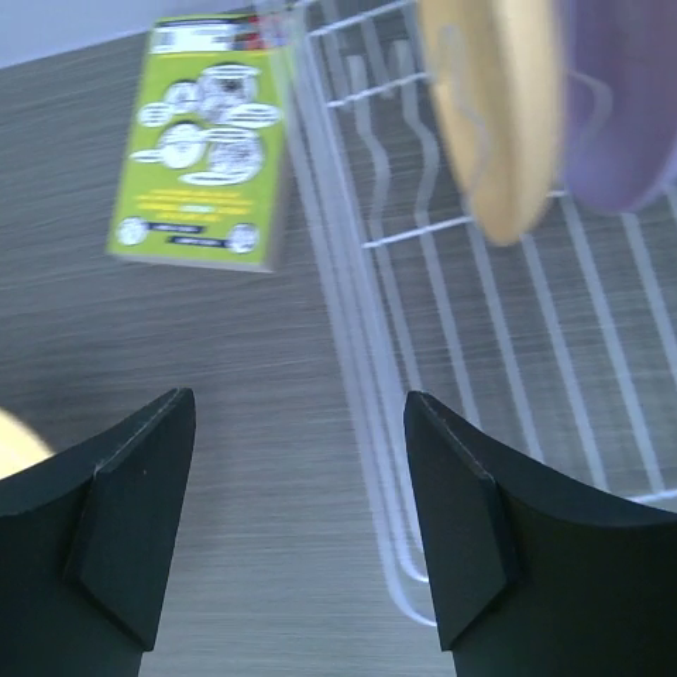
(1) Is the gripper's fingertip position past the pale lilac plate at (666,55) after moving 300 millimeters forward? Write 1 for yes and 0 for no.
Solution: 1
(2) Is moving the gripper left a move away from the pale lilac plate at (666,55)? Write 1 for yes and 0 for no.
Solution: 1
